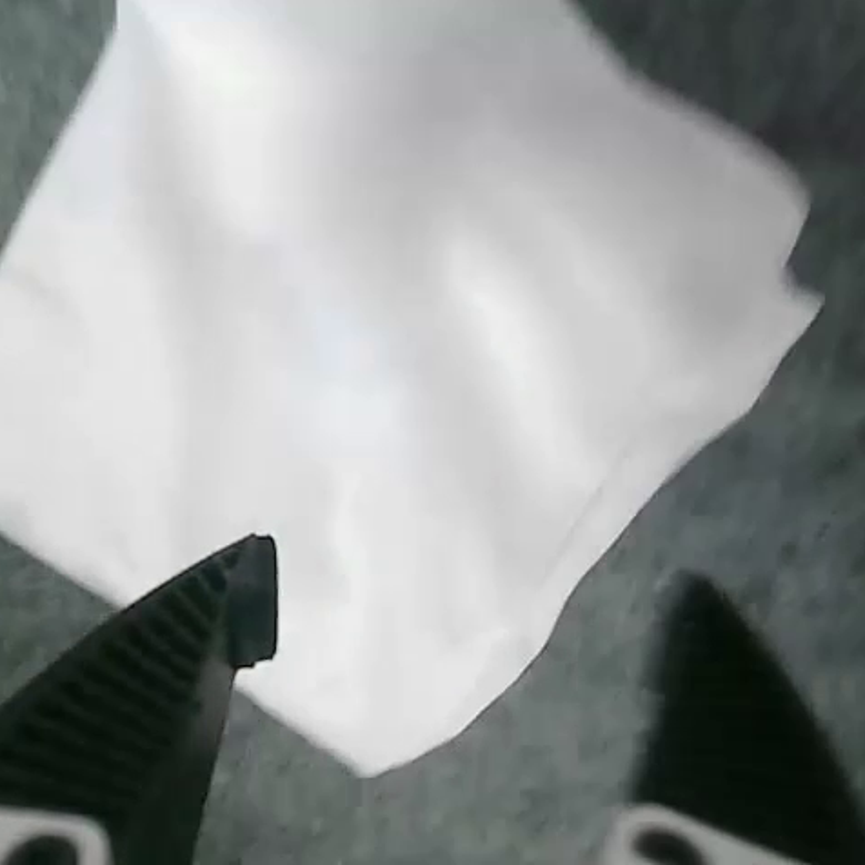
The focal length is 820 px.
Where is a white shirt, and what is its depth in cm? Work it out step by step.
Location: (373, 340)
Endpoints: (69, 123), (642, 505)
Span in the image = sqrt((642 - 69)^2 + (505 - 123)^2) = 689 px
Physical span ≈ 16.0 cm
Depth = focal length * physical span / span in the image = 820 * 16.0 / 689 = 19.0 cm
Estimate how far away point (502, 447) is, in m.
0.196
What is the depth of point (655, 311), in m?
0.182
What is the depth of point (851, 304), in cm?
17.7
